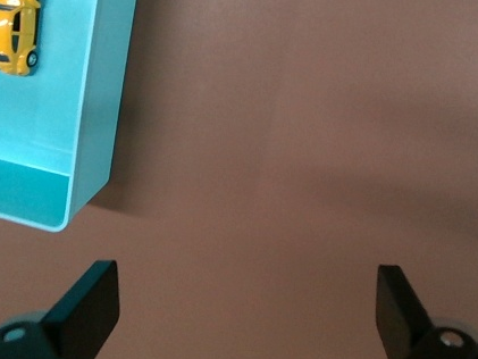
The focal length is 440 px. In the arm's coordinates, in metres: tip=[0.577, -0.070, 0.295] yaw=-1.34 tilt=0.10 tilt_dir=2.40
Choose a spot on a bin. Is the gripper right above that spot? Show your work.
Bin: at (105, 73)
Spot straight below the gripper: (289, 141)
Gap right in the picture: about -0.167 m
Gap up in the picture: about 0.076 m
Picture right, in the arm's axes = (cos(yaw), sin(yaw)) = (cos(-1.34), sin(-1.34)) = (0.229, -0.973)
Picture up, in the arm's axes = (-sin(yaw), cos(yaw)) = (0.973, 0.229)
Move = gap right * picture right + gap up * picture up = -0.167 * (0.229, -0.973) + 0.076 * (0.973, 0.229) = (0.036, 0.180) m
Target = tip + move = (0.577, -0.070) + (0.036, 0.180) = (0.613, 0.110) m
Length of the move = sqrt(0.036^2 + 0.180^2) = 0.184 m
Lined up (within 0.02 m)? 0.184 >= 0.02, so no
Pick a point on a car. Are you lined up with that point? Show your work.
Car: at (11, 23)
Spot straight below the gripper: (289, 141)
Gap right in the picture: about -0.269 m
Gap up in the picture: about 0.127 m
Picture right, in the arm's axes = (cos(yaw), sin(yaw)) = (cos(-1.34), sin(-1.34)) = (0.229, -0.973)
Picture up, in the arm's axes = (-sin(yaw), cos(yaw)) = (0.973, 0.229)
Move = gap right * picture right + gap up * picture up = -0.269 * (0.229, -0.973) + 0.127 * (0.973, 0.229) = (0.062, 0.291) m
Target = tip + move = (0.577, -0.070) + (0.062, 0.291) = (0.639, 0.221) m
Length of the move = sqrt(0.062^2 + 0.291^2) = 0.298 m
Lined up (within 0.02 m)? 0.298 >= 0.02, so no
